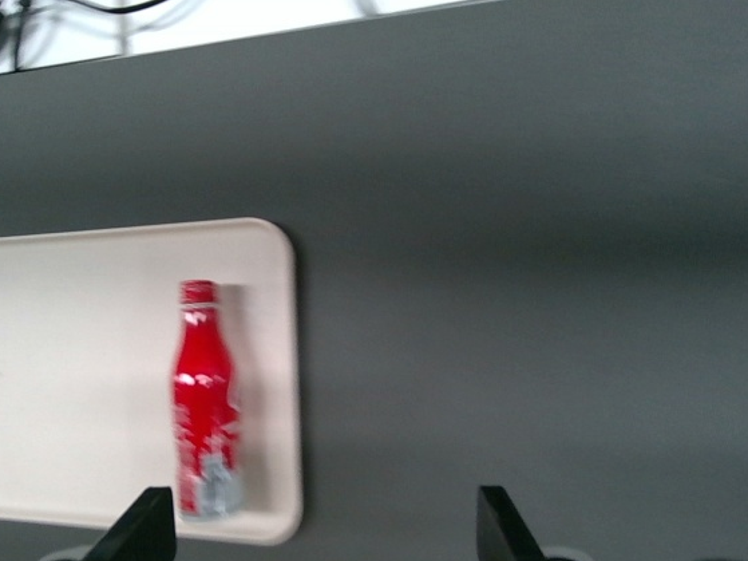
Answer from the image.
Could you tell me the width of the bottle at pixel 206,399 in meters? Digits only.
0.050

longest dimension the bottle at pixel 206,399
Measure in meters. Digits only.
0.192

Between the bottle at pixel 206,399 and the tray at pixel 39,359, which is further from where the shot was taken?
tray

